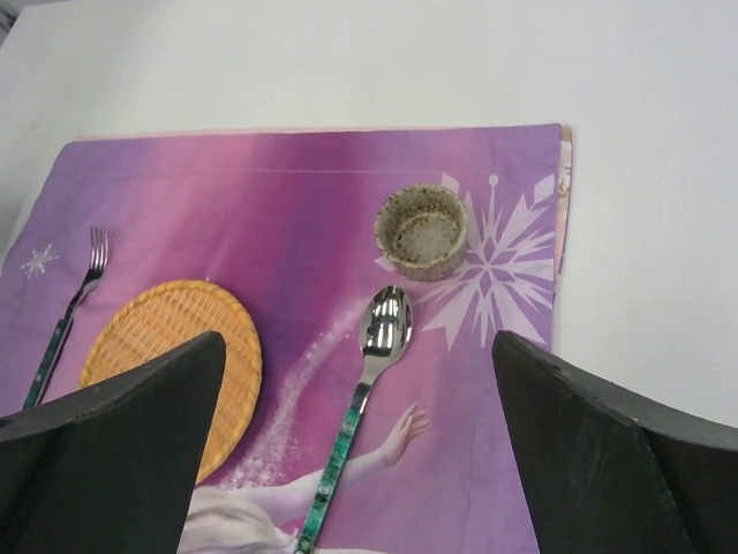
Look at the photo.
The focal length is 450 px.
Along the tool axis, the fork located at <98, 236> sits beyond the tool tip by 26.8cm.
The left/right gap between the gripper fingers and the fork located at <98, 236> measures 28.7cm left.
Seen from the camera, the speckled bowl located at <421, 225> lies at a depth of 37.9cm.
The horizontal offset in the image from the tool tip to the speckled bowl located at <421, 225> is 4.8cm right.
The spoon located at <385, 334> is located 18.8cm from the end effector's fingertips.
